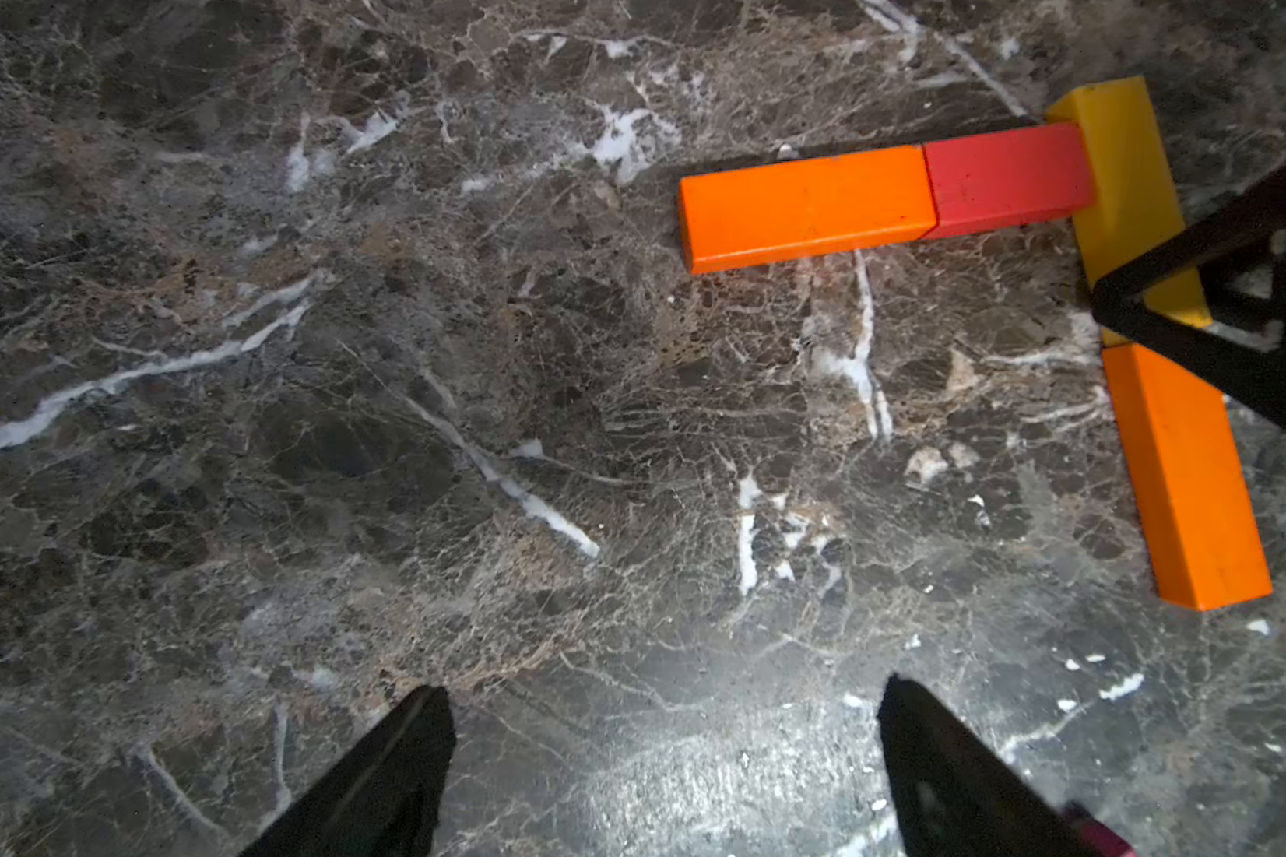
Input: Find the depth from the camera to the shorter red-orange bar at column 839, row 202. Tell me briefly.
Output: Looks like 0.185 m.
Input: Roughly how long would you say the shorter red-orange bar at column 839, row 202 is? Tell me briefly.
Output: Estimated 0.090 m.
